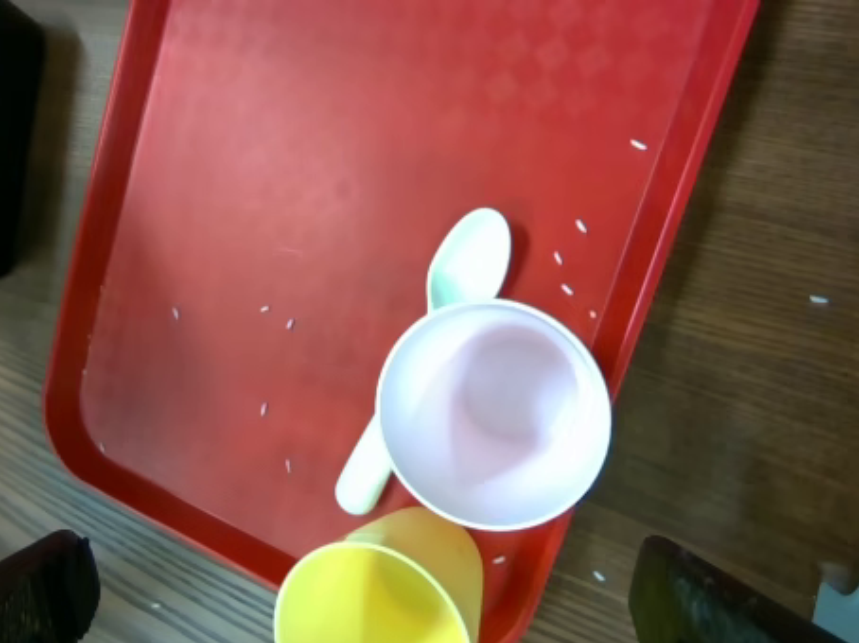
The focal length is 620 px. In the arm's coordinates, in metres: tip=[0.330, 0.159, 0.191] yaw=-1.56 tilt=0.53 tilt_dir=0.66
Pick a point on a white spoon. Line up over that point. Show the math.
White spoon: at (470, 263)
Going straight down, the gripper lands at: (504, 412)
Gap right in the picture ≈ -0.014 m
Gap up in the picture ≈ 0.067 m
Picture right, in the arm's axes = (cos(yaw), sin(yaw)) = (cos(-1.56), sin(-1.56)) = (0.011, -1.000)
Picture up, in the arm's axes = (-sin(yaw), cos(yaw)) = (1.000, 0.011)
Move = gap right × picture right + gap up × picture up = -0.014 × (0.011, -1.000) + 0.067 × (1.000, 0.011) = (0.067, 0.015) m
New position = tip + move = (0.330, 0.159) + (0.067, 0.015) = (0.397, 0.174) m
Length of the move = √(0.067² + 0.015²) = 0.069 m
Lined up before the move (within 0.02 m)? 0.069 ≥ 0.02, so no
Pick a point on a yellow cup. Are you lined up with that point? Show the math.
Yellow cup: at (377, 606)
Going straight down, the gripper lands at: (504, 412)
Gap right in the picture ≈ -0.057 m
Gap up in the picture ≈ -0.094 m
Picture right, in the arm's axes = (cos(yaw), sin(yaw)) = (cos(-1.56), sin(-1.56)) = (0.011, -1.000)
Picture up, in the arm's axes = (-sin(yaw), cos(yaw)) = (1.000, 0.011)
Move = gap right × picture right + gap up × picture up = -0.057 × (0.011, -1.000) + (-0.094) × (1.000, 0.011) = (-0.095, 0.056) m
New position = tip + move = (0.330, 0.159) + (-0.095, 0.056) = (0.235, 0.215) m
Length of the move = √((-0.095)² + 0.056²) = 0.110 m
Lined up (within 0.02 m)? 0.110 ≥ 0.02, so no
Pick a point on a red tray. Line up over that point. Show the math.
Red tray: at (318, 123)
Going straight down, the gripper lands at: (504, 412)
Gap right in the picture ≈ -0.093 m
Gap up in the picture ≈ 0.142 m
Picture right, in the arm's axes = (cos(yaw), sin(yaw)) = (cos(-1.56), sin(-1.56)) = (0.011, -1.000)
Picture up, in the arm's axes = (-sin(yaw), cos(yaw)) = (1.000, 0.011)
Move = gap right × picture right + gap up × picture up = -0.093 × (0.011, -1.000) + 0.142 × (1.000, 0.011) = (0.141, 0.095) m
New position = tip + move = (0.330, 0.159) + (0.141, 0.095) = (0.471, 0.254) m
Length of the move = √(0.141² + 0.095²) = 0.170 m
Lined up before the move (within 0.02 m)? 0.170 ≥ 0.02, so no
